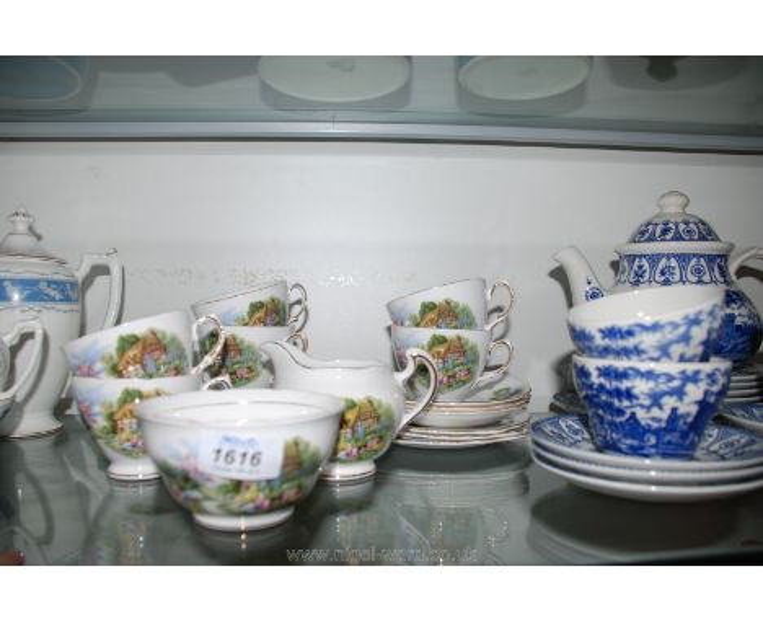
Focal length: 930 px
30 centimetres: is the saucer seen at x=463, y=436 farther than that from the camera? yep
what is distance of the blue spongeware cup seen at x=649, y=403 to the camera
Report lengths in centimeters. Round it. It's about 64 centimetres away.
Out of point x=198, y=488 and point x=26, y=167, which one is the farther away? It's point x=26, y=167.
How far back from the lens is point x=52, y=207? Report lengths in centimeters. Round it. Maybe 96 centimetres.
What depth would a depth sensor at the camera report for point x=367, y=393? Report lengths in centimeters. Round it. Somewhere near 69 centimetres.
